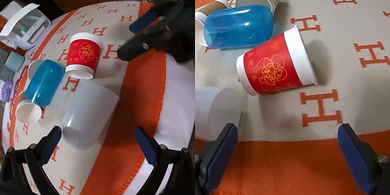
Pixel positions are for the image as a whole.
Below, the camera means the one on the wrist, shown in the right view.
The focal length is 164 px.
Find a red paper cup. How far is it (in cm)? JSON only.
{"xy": [278, 65], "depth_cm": 15.9}
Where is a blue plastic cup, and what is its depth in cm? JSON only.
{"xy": [239, 29], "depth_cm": 22.3}
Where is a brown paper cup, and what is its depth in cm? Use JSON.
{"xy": [201, 18], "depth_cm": 23.7}
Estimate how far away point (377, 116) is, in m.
0.162
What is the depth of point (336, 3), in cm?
27.5
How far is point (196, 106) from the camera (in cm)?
15.0
